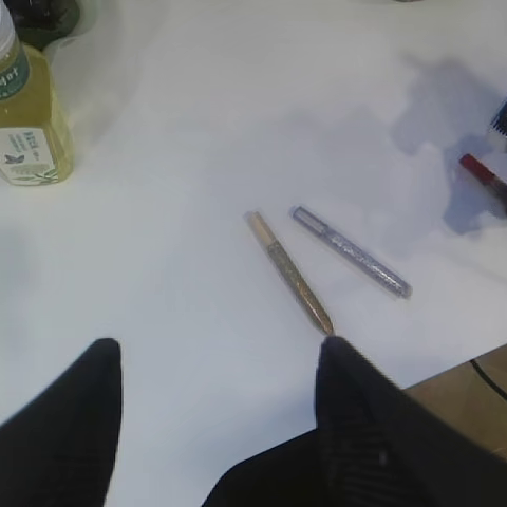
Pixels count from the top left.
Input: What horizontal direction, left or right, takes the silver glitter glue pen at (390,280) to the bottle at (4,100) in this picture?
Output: left
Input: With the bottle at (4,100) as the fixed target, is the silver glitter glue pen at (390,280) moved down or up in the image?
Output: up
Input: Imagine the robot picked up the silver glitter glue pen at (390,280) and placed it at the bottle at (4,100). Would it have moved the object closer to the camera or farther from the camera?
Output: closer
